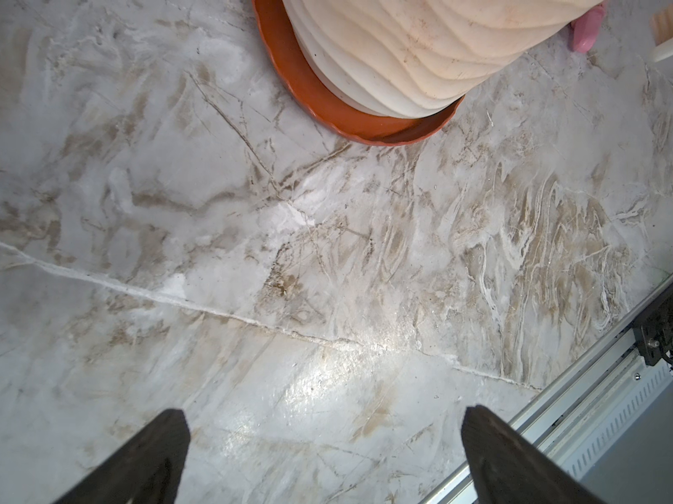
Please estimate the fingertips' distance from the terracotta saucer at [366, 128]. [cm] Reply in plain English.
The fingertips are 21.8 cm from the terracotta saucer at [366, 128].

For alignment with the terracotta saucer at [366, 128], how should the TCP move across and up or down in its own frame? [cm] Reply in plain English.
The alignment correction needed for the terracotta saucer at [366, 128] in the gripper's frame is 3.5 cm right and 7.4 cm up.

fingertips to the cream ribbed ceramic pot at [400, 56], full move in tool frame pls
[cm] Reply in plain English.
Travel 4.3 cm right, 11.4 cm up and 13.5 cm forward.

